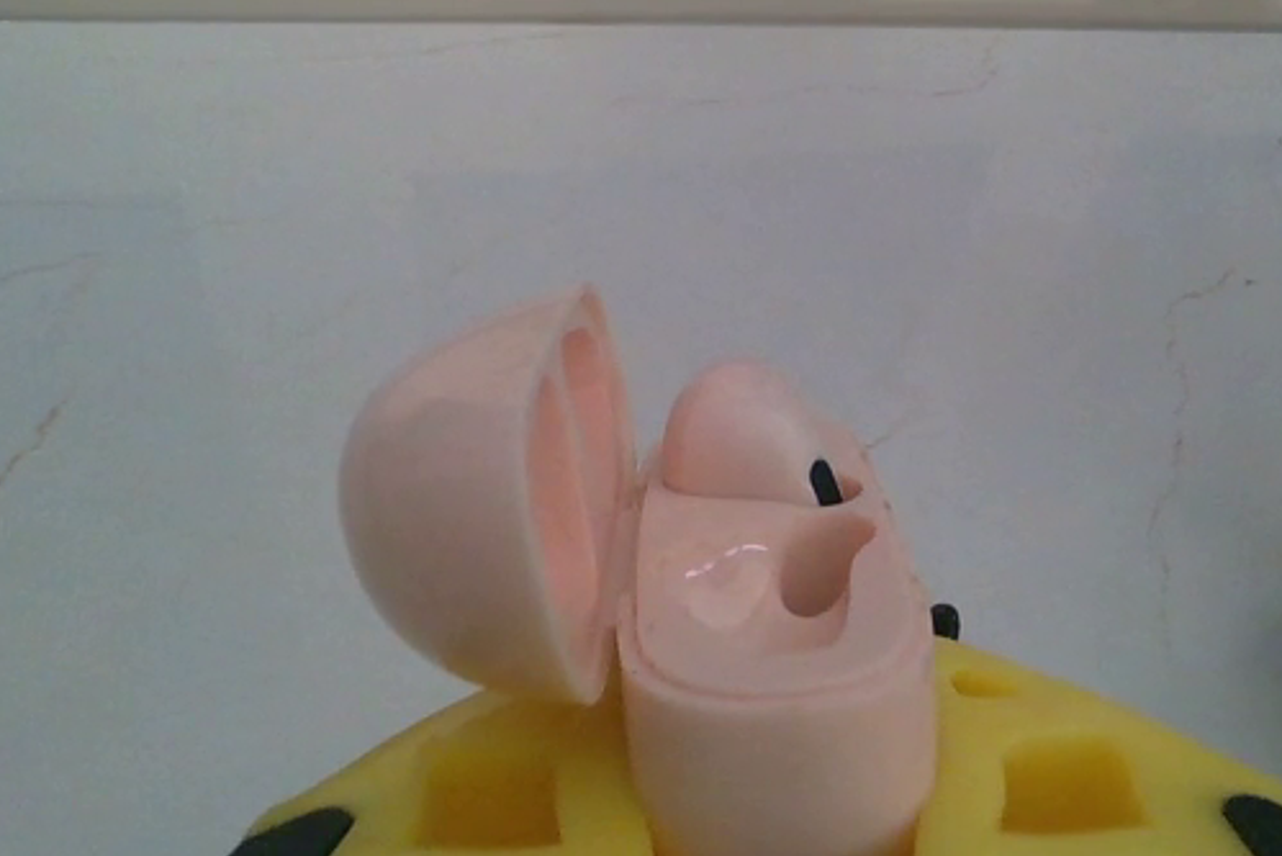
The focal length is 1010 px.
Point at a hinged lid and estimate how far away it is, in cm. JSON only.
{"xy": [489, 463], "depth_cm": 6.0}
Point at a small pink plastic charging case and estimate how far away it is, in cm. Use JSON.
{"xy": [509, 541], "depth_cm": 6.0}
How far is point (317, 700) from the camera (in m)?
0.267
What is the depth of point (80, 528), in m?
0.286
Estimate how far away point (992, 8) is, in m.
0.653
